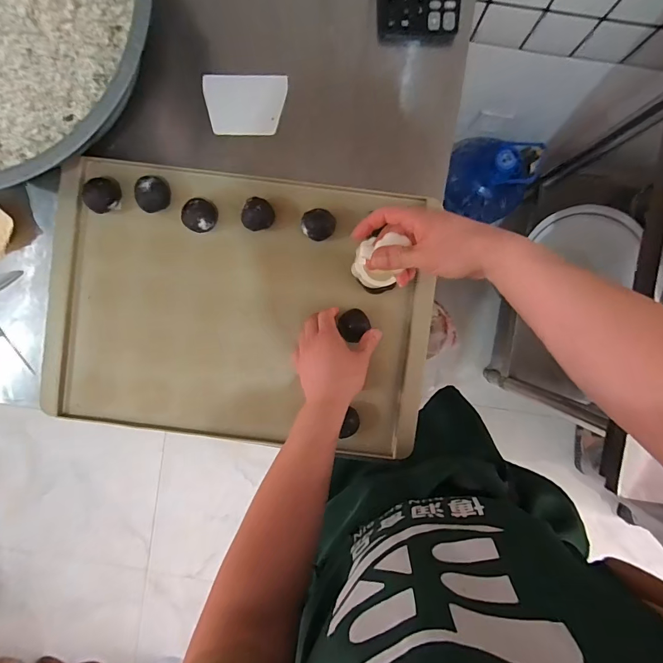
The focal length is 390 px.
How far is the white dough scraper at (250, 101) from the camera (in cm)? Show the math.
Edge pixels: (202, 91), (287, 91)
Physical size ≈ 12.9 cm
Size in pixels = 287 − 202 = 85 px
Depth = focal length × physical size ÷ size in pixels = 390 × 12.9 ÷ 85 = 59.2 cm
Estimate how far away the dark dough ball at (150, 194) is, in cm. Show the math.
Edge pixels: (152, 175), (152, 213)
Physical size ≈ 5.6 cm
Size in pixels = 213 − 175 = 38 px
Depth = focal length × physical size ÷ size in pixels = 390 × 5.6 ÷ 38 = 57.5 cm
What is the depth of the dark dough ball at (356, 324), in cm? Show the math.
Edge pixels: (338, 316), (359, 341)
Physical size ≈ 4.7 cm
Size in pixels = √((359 − 338)² + (341 − 316)²) = 33 px
Depth = focal length × physical size ÷ size in pixels = 390 × 4.7 ÷ 33 = 55.5 cm
